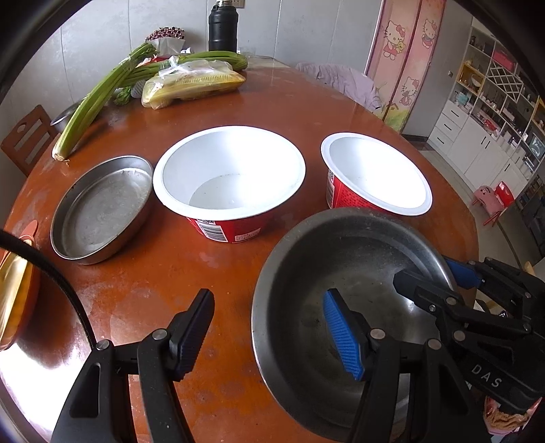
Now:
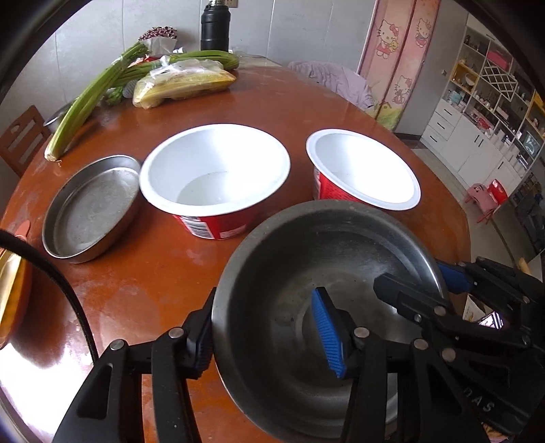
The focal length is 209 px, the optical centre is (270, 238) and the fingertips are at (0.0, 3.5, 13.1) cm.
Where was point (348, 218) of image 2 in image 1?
[368, 224]
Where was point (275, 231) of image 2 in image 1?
[304, 237]
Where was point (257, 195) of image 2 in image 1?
[274, 200]
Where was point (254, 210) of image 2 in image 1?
[270, 214]
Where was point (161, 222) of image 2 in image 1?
[174, 224]
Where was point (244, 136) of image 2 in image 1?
[258, 138]
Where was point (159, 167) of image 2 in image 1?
[172, 169]
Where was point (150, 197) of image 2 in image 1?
[164, 199]
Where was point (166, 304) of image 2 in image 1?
[179, 306]
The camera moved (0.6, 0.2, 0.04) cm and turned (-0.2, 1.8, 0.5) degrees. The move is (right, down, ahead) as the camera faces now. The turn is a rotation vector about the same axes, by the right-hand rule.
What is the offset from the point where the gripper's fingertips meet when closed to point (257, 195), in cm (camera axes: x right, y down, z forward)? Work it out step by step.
Same point in image 1: (274, 200)
Lens distortion: small
Corrected for the turn = (274, 200) rotated by (0.2, -1.8, -0.5) degrees = (267, 199)
Parallax in x = 267 - 257 = 10 px
Pixels from centre = 267 - 270 = -3 px
Depth = (focal length · move right - pixels from centre · move ahead) / parallax = (209 · 0.6 - (-3) · 0.04) / 10 = (125.4 - (-0.12)) / 10 = 125.52 / 10 = 12.6 cm
Right of the camera = (x - centre x) · depth / focal length = (257 - 270) · 12.6 / 209 = -0.8 cm
Down from the camera = (y - centre y) · depth / focal length = (195 - 238) · 12.6 / 209 = -2.6 cm
From the fingertips = (right, down, depth) - fingertips = (-0.8, -2.6, 12.6) - (0.0, 3.5, 13.1) = (-0.8, -6.1, -0.5) cm
Between the fingers? no
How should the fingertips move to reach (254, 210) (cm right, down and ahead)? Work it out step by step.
Same point in image 1: (270, 214)
Lens distortion: small
Corrected for the turn = (270, 214) rotated by (0.2, -1.8, -0.5) degrees = (263, 213)
Parallax in x = 263 - 254 = 9 px, too small to triangulate
Estimated depth ≈ 14.5 cm
Right of the camera = (x - centre x) · depth / focal length = (254 - 270) · 14.5 / 209 = -1.1 cm
Down from the camera = (y - centre y) · depth / focal length = (210 - 238) · 14.5 / 209 = -1.9 cm
From the fingertips = (right, down, depth) - fingertips = (-1.1, -1.9, 14.5) - (0.0, 3.5, 13.1) = (-1.1, -5.4, 1.4) cm
Between the fingers? no
